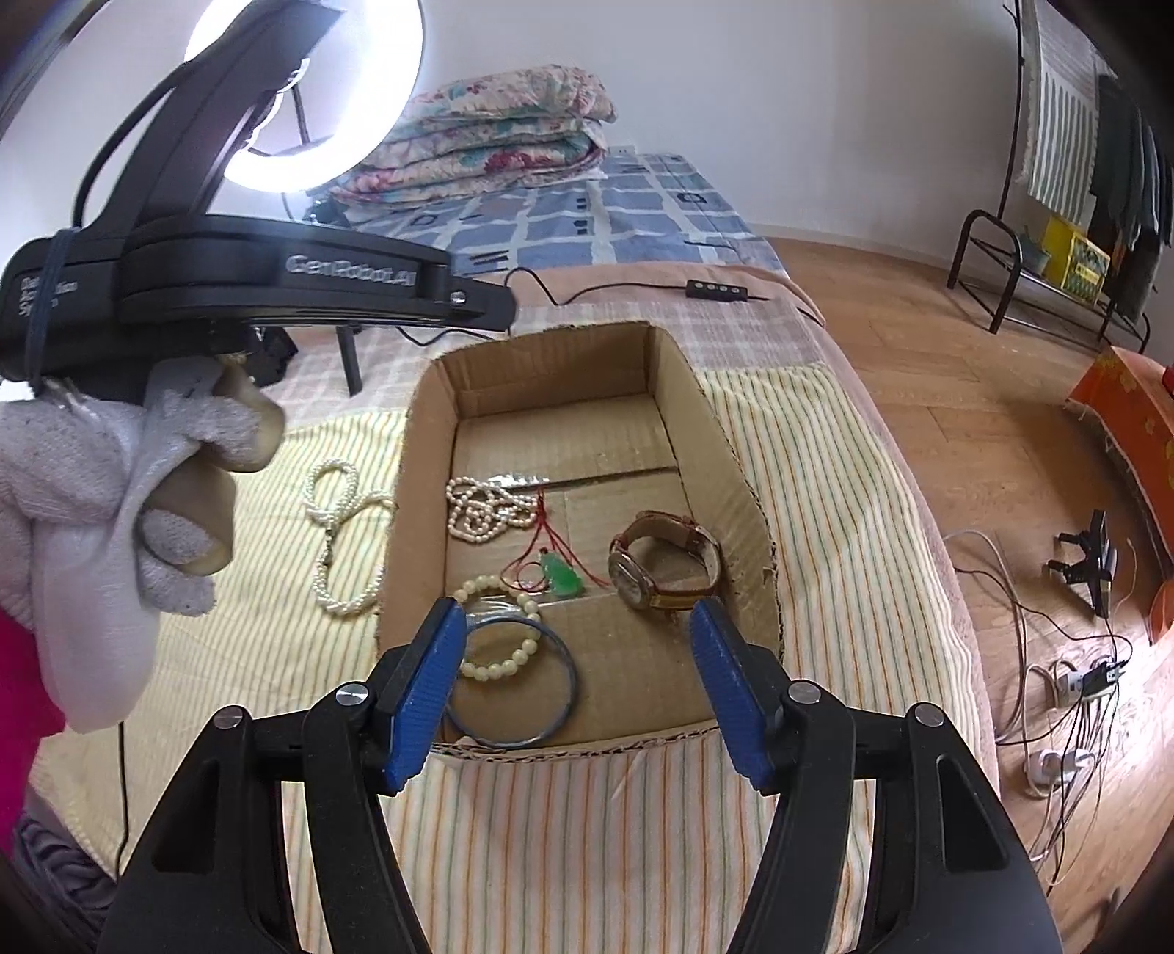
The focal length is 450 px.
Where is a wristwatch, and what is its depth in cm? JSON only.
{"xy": [633, 581], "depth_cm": 22.8}
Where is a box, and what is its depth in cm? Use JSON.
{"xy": [601, 415], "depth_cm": 32.6}
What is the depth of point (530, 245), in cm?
63.2
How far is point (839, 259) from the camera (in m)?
1.27
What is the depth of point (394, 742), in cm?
6.5
